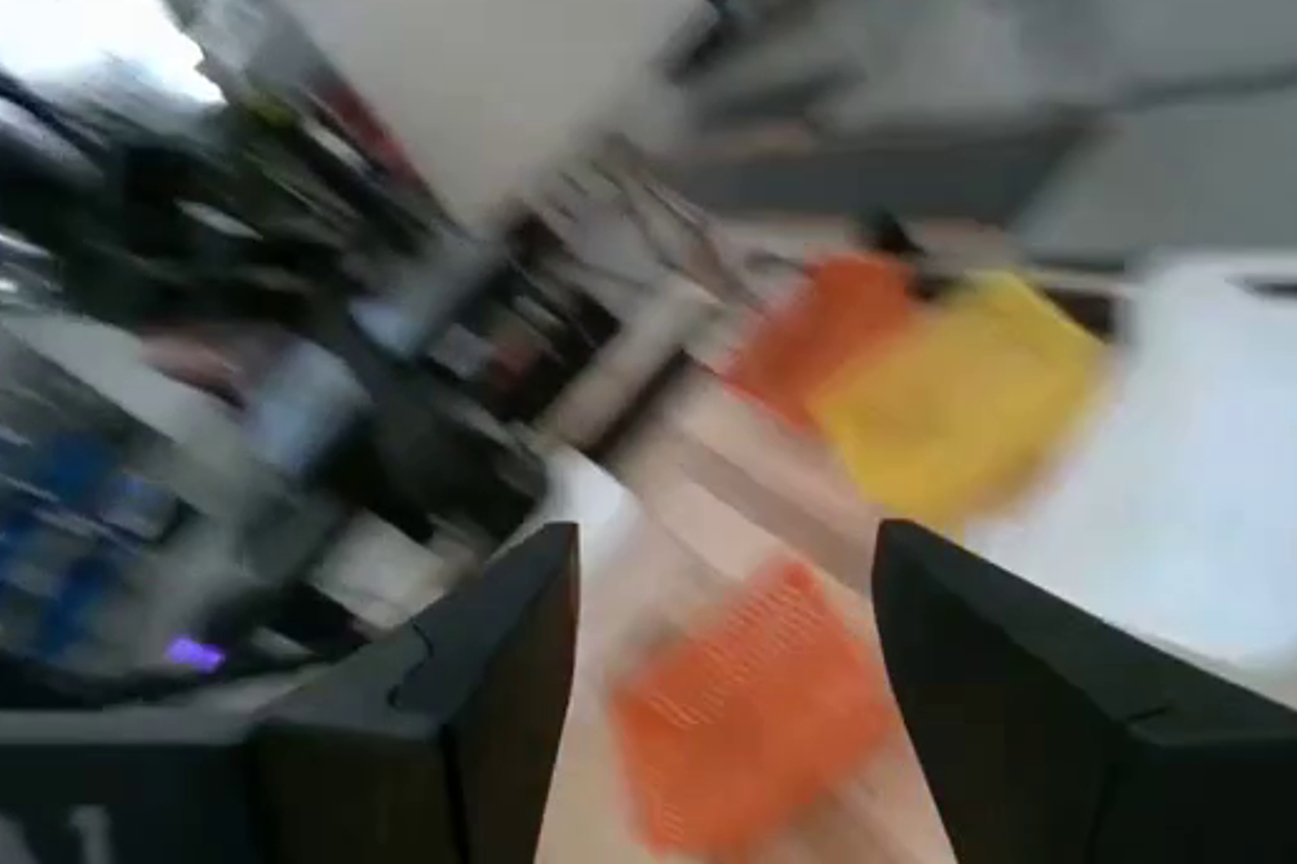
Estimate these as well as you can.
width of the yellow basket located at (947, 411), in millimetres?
Just about 157 millimetres.

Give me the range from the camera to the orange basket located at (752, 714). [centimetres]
Roughly 50.1 centimetres.

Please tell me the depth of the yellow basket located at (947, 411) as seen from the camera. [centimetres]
About 53.1 centimetres.

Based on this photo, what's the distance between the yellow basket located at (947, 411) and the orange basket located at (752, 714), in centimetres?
The distance is about 22.9 centimetres.

